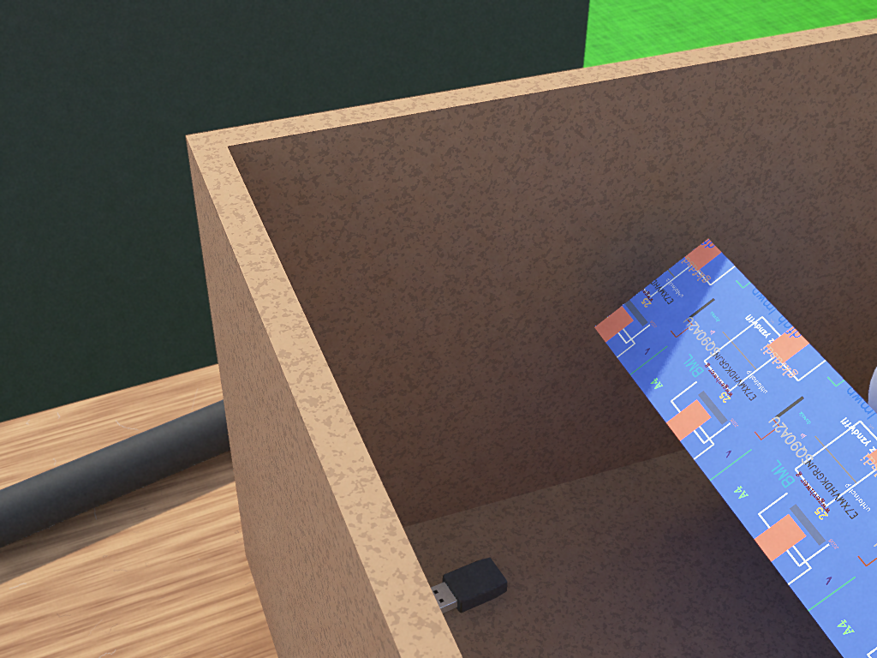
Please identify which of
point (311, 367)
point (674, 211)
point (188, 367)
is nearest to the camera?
point (311, 367)

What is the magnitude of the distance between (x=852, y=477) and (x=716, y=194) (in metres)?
0.16

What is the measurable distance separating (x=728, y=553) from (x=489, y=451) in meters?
0.12

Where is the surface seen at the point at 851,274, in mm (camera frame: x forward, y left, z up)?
(559, -196, 26)

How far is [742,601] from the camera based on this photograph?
1.713 ft

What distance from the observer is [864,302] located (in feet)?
1.89

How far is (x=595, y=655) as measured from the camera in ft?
1.64

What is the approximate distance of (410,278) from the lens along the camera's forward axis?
463mm

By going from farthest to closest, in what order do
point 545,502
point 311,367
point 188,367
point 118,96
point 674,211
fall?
point 188,367 → point 118,96 → point 545,502 → point 674,211 → point 311,367

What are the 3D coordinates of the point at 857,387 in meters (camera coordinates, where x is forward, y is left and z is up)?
(0.617, -0.220, -0.031)

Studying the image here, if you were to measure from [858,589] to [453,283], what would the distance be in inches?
7.68

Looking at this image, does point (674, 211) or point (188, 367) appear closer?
point (674, 211)

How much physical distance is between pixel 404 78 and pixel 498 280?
57.4 centimetres

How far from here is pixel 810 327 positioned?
22.53 inches

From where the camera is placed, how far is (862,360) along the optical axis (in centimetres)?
60.4

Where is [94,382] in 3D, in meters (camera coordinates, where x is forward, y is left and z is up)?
(1.069, 0.312, -0.049)

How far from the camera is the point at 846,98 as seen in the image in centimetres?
48.9

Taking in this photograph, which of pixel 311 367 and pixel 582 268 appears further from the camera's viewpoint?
pixel 582 268

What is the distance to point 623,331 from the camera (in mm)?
454

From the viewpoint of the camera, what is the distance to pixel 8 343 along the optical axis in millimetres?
1008

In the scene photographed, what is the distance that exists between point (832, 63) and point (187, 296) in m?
0.70

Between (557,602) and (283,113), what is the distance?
0.59m
